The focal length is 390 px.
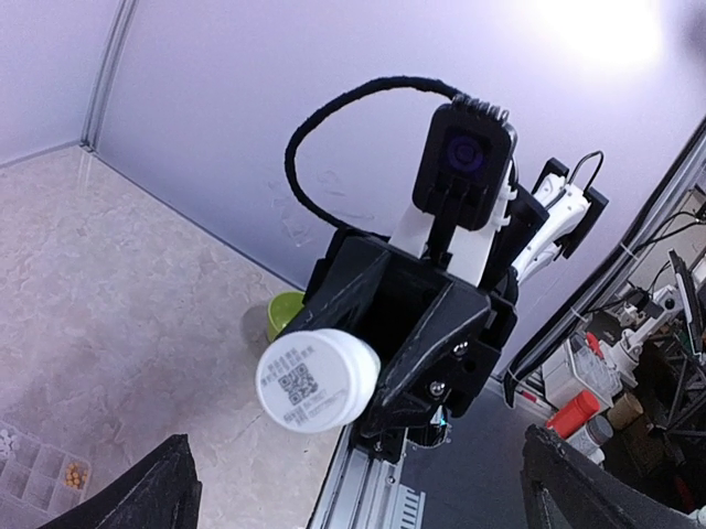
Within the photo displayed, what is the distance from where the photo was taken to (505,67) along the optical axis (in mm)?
504

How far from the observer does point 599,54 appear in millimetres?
453

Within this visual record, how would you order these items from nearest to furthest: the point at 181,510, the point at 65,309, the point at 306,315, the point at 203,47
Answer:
the point at 181,510 → the point at 306,315 → the point at 65,309 → the point at 203,47

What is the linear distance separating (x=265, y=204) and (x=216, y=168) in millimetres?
119

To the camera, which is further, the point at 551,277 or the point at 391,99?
the point at 551,277

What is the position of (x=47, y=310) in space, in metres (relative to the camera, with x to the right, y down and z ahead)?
(-0.364, 0.054, 0.362)

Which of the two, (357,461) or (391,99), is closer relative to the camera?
(357,461)

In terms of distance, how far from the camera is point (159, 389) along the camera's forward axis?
37.7 centimetres

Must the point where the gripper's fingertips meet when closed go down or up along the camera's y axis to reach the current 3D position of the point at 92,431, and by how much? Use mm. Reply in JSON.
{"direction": "down", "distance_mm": 112}

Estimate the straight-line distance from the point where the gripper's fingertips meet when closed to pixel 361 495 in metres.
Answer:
0.366

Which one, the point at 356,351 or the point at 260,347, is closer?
the point at 356,351

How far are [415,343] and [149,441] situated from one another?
33.8cm

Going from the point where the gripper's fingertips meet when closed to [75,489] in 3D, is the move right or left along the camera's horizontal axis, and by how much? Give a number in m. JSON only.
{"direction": "left", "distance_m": 0.249}

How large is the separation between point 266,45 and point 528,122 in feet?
1.445

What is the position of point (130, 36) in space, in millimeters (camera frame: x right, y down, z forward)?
(-449, -459, 600)

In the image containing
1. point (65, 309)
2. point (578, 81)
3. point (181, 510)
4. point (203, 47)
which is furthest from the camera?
point (203, 47)

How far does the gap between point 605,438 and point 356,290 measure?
0.656m

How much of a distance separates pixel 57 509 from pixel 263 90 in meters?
0.643

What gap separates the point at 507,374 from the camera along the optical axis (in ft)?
2.316

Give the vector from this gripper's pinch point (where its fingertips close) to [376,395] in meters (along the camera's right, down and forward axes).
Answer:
(0.005, -0.015, 0.009)

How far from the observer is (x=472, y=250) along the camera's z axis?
18.6cm

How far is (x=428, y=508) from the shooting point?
41.2cm

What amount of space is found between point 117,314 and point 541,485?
0.479 m

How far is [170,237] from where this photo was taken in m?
0.583

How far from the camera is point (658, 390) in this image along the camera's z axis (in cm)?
282.9

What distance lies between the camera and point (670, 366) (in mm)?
2844

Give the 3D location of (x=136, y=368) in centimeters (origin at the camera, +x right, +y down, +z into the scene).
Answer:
(-24.5, 11.6, 38.1)
